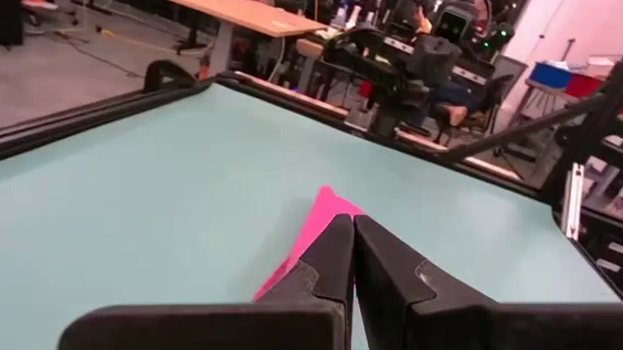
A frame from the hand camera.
**From this vantage point, how far off is point (608, 215) (meters)?**
0.719 m

**closer to camera: point (382, 230) or point (37, 192)?**
point (382, 230)

**Between point (424, 140) and point (98, 118), which is nearer the lens?**
point (98, 118)

**What distance separates point (97, 233) from the camera (meters)?**
0.304 m

**How far does the camera sit from point (176, 160) (meters)?**
0.448 m

**How far does point (37, 192) sit from point (608, 215) (meters)?**
0.949 m

**what is distance between point (382, 230) and point (424, 140)
Measure in meters.**
0.731 m

